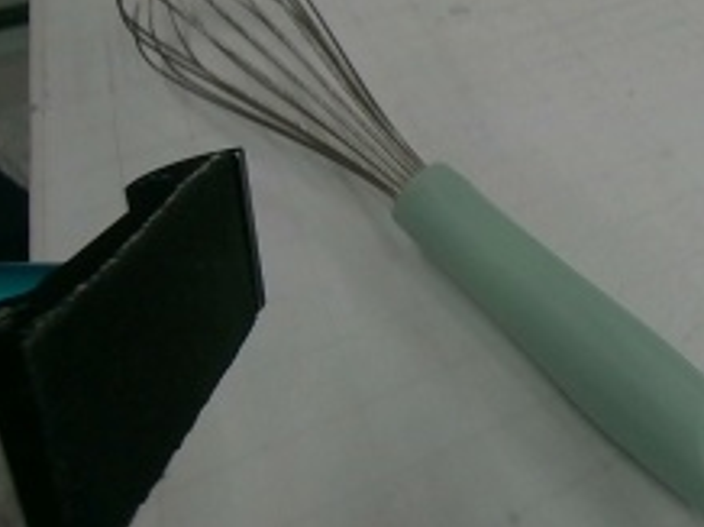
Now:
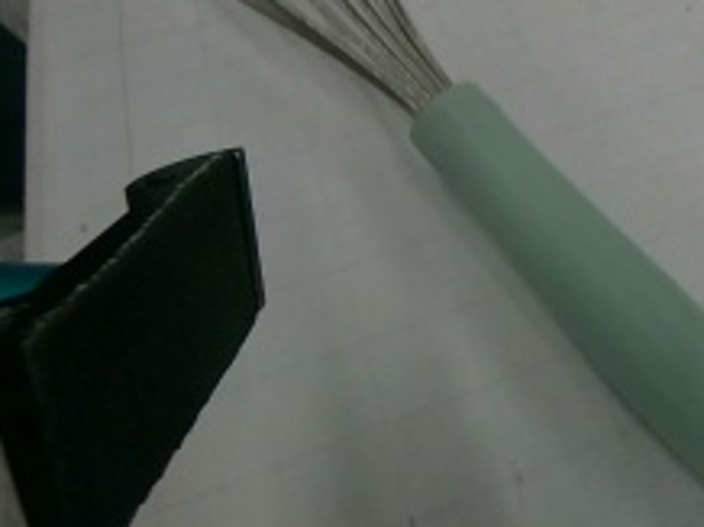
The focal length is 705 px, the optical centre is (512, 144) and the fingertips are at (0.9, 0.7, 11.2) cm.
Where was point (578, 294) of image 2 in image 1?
[553, 336]
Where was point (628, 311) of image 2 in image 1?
[598, 346]
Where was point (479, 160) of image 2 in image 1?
[456, 227]
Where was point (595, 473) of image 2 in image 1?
[583, 505]
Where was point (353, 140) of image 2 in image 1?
[339, 227]
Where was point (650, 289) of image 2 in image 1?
[616, 325]
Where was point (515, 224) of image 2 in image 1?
[491, 281]
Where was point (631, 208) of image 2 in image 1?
[595, 266]
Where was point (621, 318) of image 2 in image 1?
[593, 353]
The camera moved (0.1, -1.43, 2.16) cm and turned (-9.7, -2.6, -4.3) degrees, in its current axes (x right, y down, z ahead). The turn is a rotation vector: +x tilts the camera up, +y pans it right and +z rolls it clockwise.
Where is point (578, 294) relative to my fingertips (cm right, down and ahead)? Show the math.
In image 1: (553, 336)
Lens distortion: small
Corrected for the turn = (553, 336) rotated by (9.7, 2.6, 4.3) degrees = (574, 216)
Disparity in y = 216 - 294 = -78 px
Pixels from centre = 216 - 144 = 72 px
Depth = (focal length * move down - pixels from centre * move ahead) / disparity = (705 * (-1.43) - 72 * 2.16) / (-78) = (-1008.15 - 155.52) / (-78) = -1163.67 / (-78) = 14.9 cm
Right of the camera = (x - centre x) * depth / focal length = (578 - 512) * 14.9 / 705 = 1.4 cm
Down from the camera = (y - centre y) * depth / focal length = (294 - 144) * 14.9 / 705 = 3.2 cm
From the fingertips = (right, down, depth) - fingertips = (1.4, 3.2, 14.9) - (0.9, 0.7, 11.2) = (0.5, 2.5, 3.7) cm
Would closing now pinch that exact spot? no
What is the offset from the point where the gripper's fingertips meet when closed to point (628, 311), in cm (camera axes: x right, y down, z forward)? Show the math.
In image 1: (598, 346)
Lens distortion: small
Corrected for the turn = (598, 346) rotated by (9.7, 2.6, 4.3) degrees = (617, 229)
Disparity in y = 229 - 311 = -82 px
Pixels from centre = 229 - 144 = 85 px
Depth = (focal length * move down - pixels from centre * move ahead) / disparity = (705 * (-1.43) - 85 * 2.16) / (-82) = (-1008.15 - 183.6) / (-82) = -1191.75 / (-82) = 14.5 cm
Right of the camera = (x - centre x) * depth / focal length = (628 - 512) * 14.5 / 705 = 2.4 cm
Down from the camera = (y - centre y) * depth / focal length = (311 - 144) * 14.5 / 705 = 3.4 cm
From the fingertips = (right, down, depth) - fingertips = (2.4, 3.4, 14.5) - (0.9, 0.7, 11.2) = (1.5, 2.7, 3.3) cm
Would closing now pinch that exact spot? no
